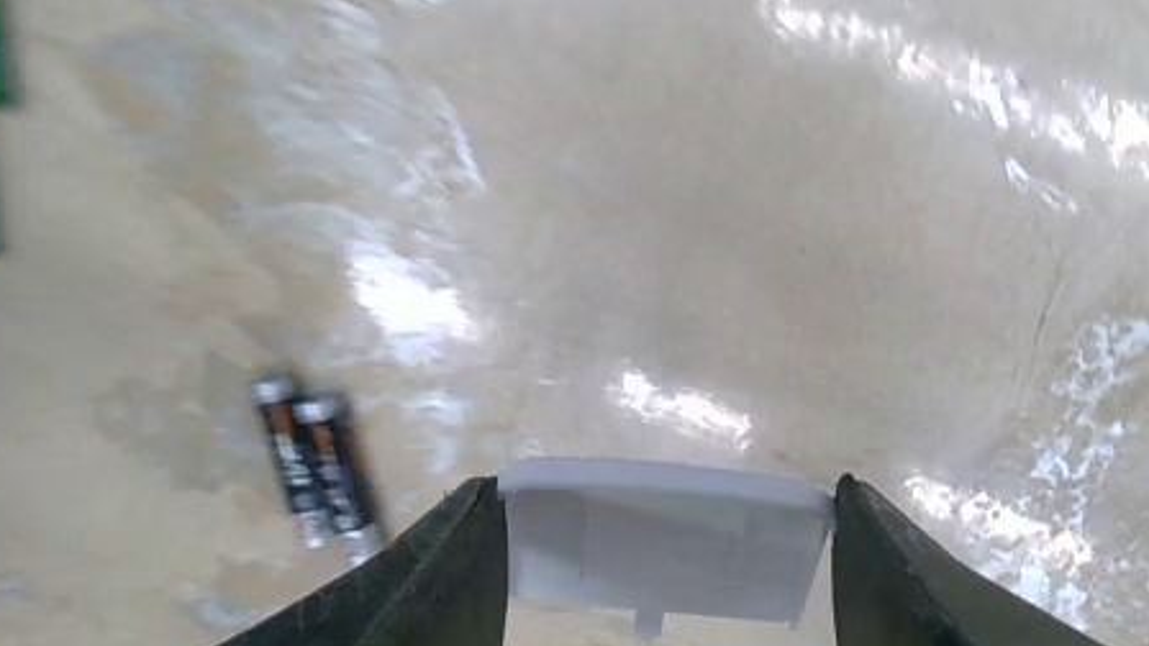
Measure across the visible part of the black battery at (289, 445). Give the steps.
True size ≈ 4.3 cm
Opposite edges: (272, 375), (315, 546)
Size in the image = √((315 − 272)² + (546 − 375)²) = 176 px
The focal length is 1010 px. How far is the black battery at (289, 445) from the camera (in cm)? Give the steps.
Distance = focal length × true size ÷ size in the image = 1010 × 4.3 ÷ 176 = 24.7 cm
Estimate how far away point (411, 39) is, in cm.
21.8
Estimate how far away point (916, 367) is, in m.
0.222
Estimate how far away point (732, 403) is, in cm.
22.9
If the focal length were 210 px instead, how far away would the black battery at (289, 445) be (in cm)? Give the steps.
Distance = focal length × true size ÷ size in the image = 210 × 4.3 ÷ 176 = 5.1 cm
